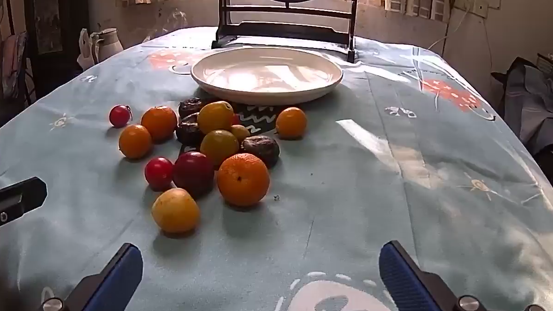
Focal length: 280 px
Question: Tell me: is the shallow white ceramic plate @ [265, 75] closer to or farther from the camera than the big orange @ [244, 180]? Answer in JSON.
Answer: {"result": "farther"}

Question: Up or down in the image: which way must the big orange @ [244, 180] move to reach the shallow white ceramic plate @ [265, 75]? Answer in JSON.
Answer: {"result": "up"}

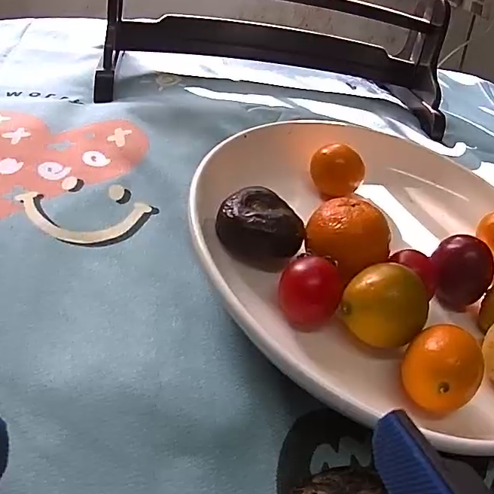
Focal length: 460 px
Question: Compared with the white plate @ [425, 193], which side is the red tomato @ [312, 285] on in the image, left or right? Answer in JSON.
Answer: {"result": "left"}

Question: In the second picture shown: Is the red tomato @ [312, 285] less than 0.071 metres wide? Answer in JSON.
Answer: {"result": true}

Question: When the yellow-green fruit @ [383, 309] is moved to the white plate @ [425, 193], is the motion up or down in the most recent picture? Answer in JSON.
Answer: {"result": "up"}

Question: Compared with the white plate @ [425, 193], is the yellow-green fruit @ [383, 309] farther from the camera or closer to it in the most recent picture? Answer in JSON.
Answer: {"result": "closer"}

